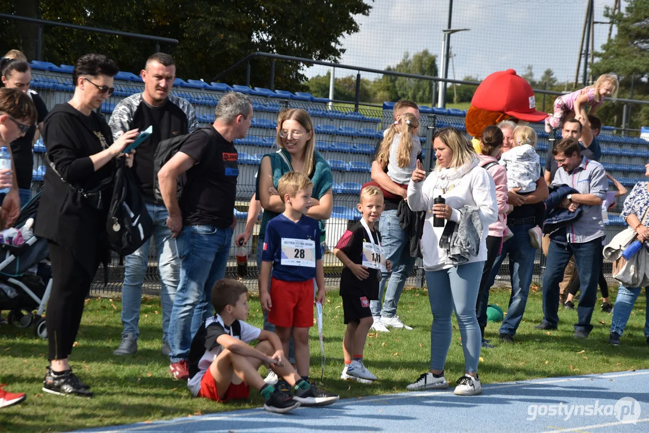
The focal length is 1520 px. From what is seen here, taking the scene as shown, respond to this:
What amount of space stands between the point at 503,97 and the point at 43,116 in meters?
4.76

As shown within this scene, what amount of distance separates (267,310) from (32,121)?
7.33 feet

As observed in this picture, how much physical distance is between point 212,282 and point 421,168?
4.40 meters

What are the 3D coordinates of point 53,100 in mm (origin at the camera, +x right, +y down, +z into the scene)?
(-3425, -1473, 19292)

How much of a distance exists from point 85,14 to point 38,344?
3418 cm

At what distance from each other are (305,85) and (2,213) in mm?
43263

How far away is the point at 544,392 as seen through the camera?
1219cm

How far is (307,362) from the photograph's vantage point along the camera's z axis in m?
11.0

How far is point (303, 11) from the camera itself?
52160 millimetres

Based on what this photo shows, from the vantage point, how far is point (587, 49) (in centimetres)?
4638

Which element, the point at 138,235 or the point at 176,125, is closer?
the point at 138,235

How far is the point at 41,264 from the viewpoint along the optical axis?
13894 mm

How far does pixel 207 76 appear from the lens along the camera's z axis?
50.1 metres

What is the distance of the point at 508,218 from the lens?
1542cm

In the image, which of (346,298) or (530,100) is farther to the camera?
(530,100)

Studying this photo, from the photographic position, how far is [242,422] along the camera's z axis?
9297mm

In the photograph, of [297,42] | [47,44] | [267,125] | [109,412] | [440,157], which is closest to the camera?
[109,412]

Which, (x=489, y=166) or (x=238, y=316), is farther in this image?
(x=489, y=166)

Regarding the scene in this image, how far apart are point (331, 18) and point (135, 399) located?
44.8 m

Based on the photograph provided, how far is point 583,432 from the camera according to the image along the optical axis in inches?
402

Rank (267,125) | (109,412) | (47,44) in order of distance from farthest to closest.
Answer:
(47,44), (267,125), (109,412)

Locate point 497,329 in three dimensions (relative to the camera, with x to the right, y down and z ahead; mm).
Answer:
(1961, 1277, 17257)

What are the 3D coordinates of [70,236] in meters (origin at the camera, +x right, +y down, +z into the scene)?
(-1.62, 0.12, 9.73)
